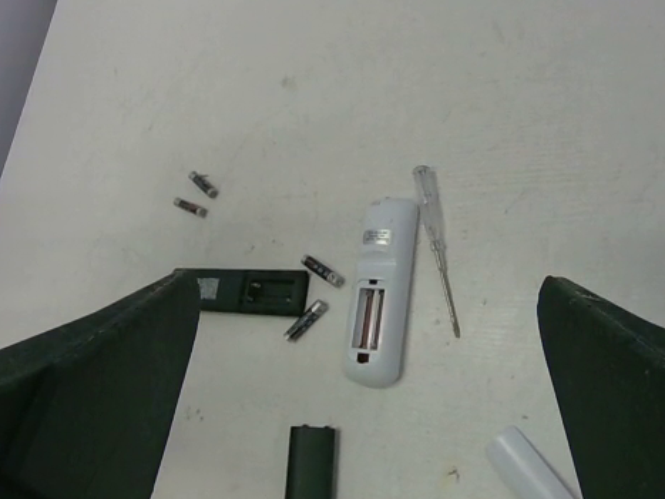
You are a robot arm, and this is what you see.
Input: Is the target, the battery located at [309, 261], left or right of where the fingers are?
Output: Looks like left.
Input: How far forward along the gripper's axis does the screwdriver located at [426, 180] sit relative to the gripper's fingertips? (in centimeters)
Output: 23.0 centimeters ahead.
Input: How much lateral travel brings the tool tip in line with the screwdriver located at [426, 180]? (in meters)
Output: 0.042 meters right, approximately.
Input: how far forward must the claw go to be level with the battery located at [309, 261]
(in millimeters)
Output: About 191 millimeters.
